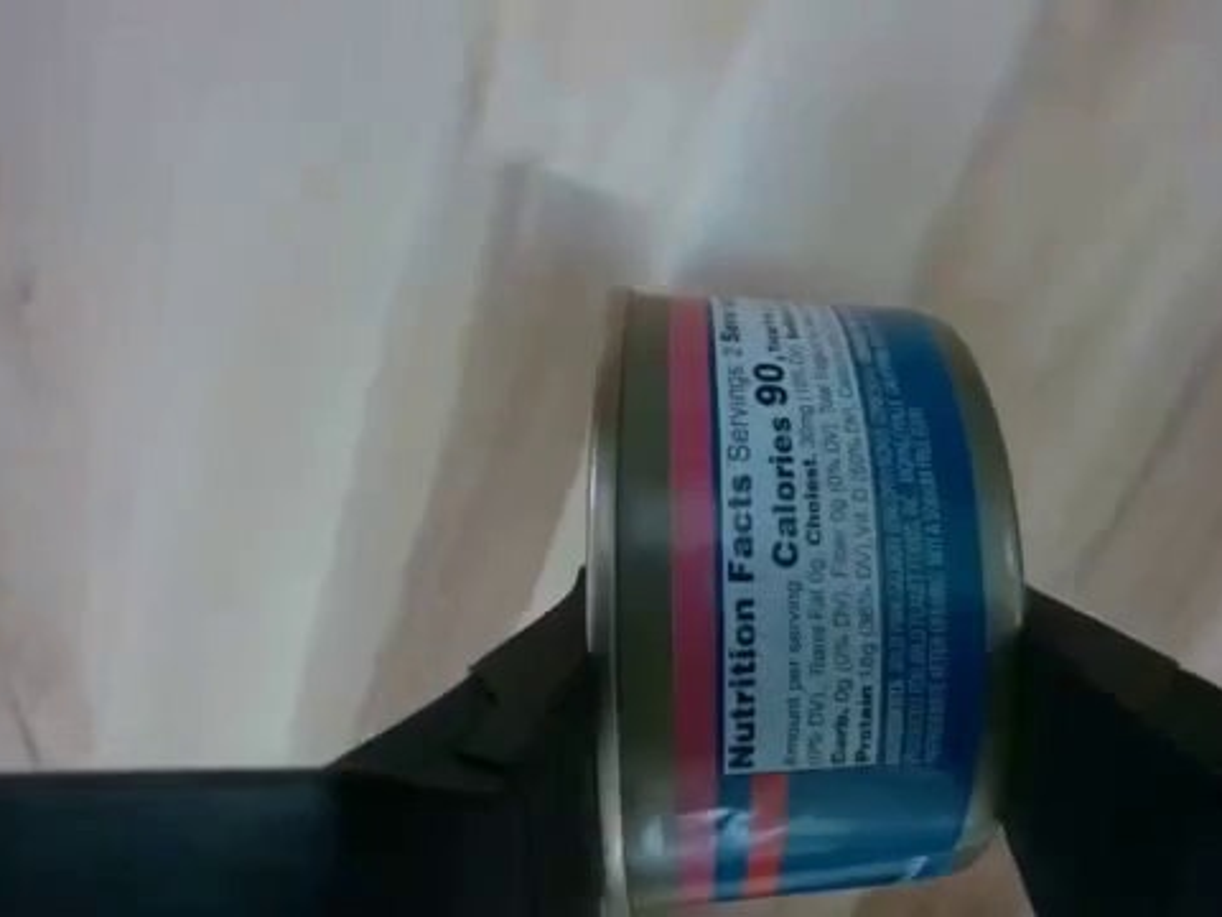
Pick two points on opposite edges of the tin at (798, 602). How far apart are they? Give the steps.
True size: about 4.3 cm
Endpoints: (591, 602), (1022, 602)
Apparent size = 1022 - 591 = 431 px
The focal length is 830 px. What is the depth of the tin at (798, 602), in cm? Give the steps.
Depth = focal length * true size / apparent size = 830 * 4.3 / 431 = 8.3 cm
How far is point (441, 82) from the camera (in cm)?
13.7
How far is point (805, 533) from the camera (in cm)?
7.9
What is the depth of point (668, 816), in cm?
7.8
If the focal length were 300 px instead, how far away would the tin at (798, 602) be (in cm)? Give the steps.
Depth = focal length * true size / apparent size = 300 * 4.3 / 431 = 3.0 cm
